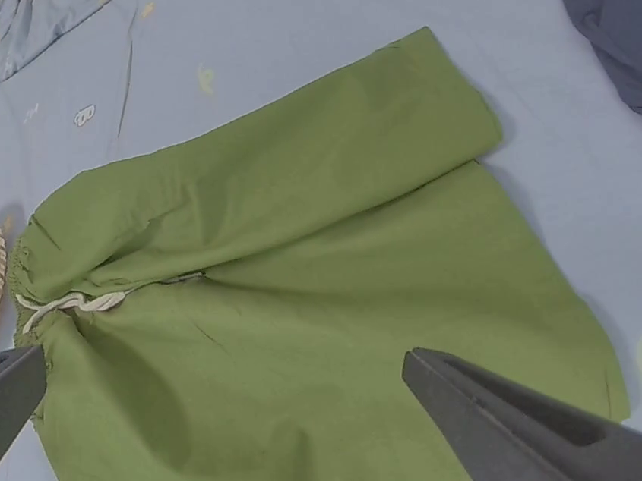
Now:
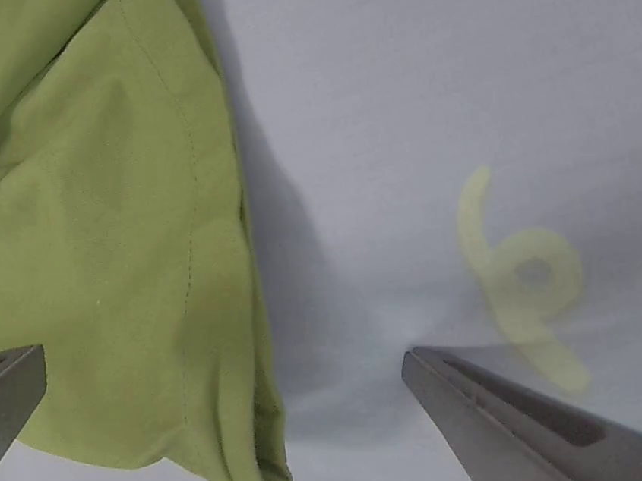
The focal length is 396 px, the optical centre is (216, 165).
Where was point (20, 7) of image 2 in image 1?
[346, 171]
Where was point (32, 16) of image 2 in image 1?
[361, 183]
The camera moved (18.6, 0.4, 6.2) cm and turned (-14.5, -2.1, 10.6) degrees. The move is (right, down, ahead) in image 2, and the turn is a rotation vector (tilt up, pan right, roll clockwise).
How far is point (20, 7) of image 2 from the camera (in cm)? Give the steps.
Match in image 1: (346, 171)
Lens distortion: too large to triangulate
Depth ≈ 17.8 cm
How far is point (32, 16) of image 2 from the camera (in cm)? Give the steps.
Match in image 1: (361, 183)
Lens distortion: too large to triangulate
Depth ≈ 17.3 cm
